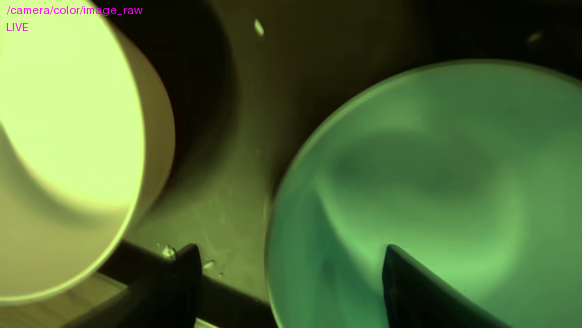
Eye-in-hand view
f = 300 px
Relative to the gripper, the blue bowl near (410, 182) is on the right.
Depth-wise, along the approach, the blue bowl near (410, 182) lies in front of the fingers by 1.7 in.
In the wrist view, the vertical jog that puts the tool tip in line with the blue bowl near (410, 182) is 0.4 in up.
